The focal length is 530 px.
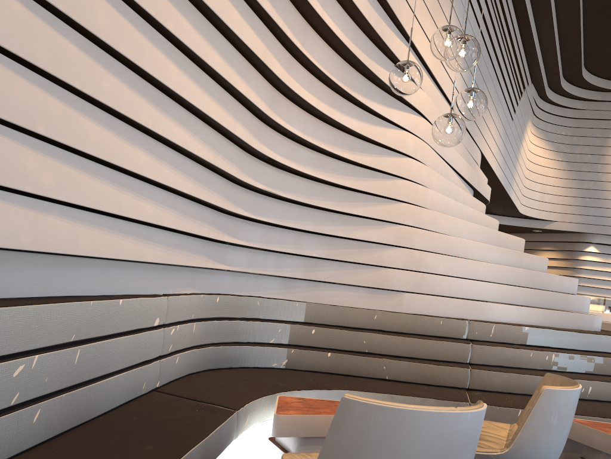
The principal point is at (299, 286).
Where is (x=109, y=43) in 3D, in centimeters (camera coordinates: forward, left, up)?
(178, 64, 82)

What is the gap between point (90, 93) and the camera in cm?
177

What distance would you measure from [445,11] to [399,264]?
7.09ft

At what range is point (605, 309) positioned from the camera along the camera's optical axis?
11979mm

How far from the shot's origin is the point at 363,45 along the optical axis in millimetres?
3372

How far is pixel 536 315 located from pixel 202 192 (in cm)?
358

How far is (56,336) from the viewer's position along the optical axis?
1941mm

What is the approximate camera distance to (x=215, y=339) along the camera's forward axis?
367cm

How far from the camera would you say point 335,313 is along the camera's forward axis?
13.8ft

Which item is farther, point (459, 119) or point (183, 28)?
point (459, 119)

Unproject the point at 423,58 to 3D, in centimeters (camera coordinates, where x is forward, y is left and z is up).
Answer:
(407, -96, 176)

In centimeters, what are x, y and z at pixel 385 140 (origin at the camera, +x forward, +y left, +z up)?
(398, -65, 110)

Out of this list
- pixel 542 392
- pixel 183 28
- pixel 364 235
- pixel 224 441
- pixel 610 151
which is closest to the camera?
pixel 183 28

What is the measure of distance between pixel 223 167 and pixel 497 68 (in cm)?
532

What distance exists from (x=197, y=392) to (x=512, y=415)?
223 centimetres

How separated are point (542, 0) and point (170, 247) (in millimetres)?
7401

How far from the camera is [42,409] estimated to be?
6.25 feet

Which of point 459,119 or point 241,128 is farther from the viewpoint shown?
point 241,128

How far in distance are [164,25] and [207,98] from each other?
0.47 metres

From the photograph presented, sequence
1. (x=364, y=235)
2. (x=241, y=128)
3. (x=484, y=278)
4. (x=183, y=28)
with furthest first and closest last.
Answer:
(x=484, y=278), (x=364, y=235), (x=241, y=128), (x=183, y=28)

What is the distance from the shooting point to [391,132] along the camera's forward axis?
4.01m

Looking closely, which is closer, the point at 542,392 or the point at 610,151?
the point at 542,392

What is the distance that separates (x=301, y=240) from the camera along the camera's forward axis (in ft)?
13.0
